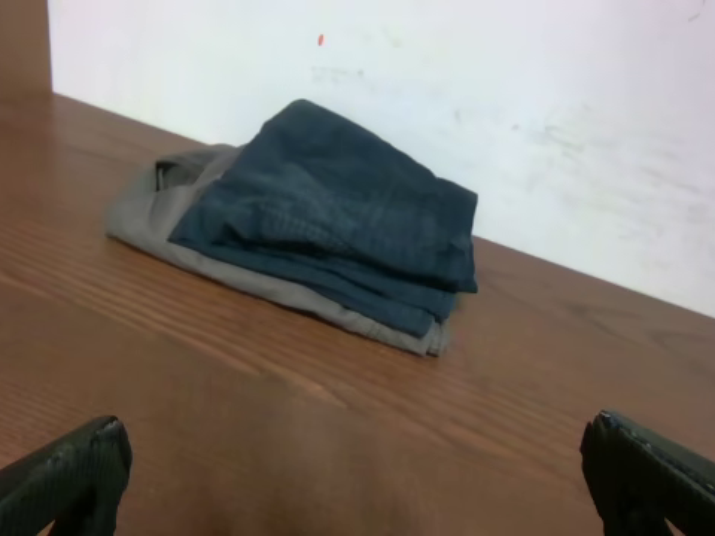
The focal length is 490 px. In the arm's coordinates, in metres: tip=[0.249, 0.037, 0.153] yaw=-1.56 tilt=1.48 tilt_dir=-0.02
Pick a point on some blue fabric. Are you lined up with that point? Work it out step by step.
Blue fabric: pixel (326, 213)
Spot straight below the gripper: below the image
Error right in the image ≈ 0.002 m
Error up in the image ≈ 0.295 m
Image right, in the arm's axes = (cos(yaw), sin(yaw)) = (cos(-1.56), sin(-1.56)) = (0.011, -1.000)
Image up, in the arm's axes = (-sin(yaw), cos(yaw)) = (1.000, 0.011)
Move = error right × image right + error up × image up = 0.002 × (0.011, -1.000) + 0.295 × (1.000, 0.011) = (0.295, 0.001) m
New position = tip + move = (0.249, 0.037) + (0.295, 0.001) = (0.544, 0.038) m
Distance to move = √(0.295² + 0.001²) = 0.295 m
Lined up (within 0.02 m)? 0.295 ≥ 0.02, so no
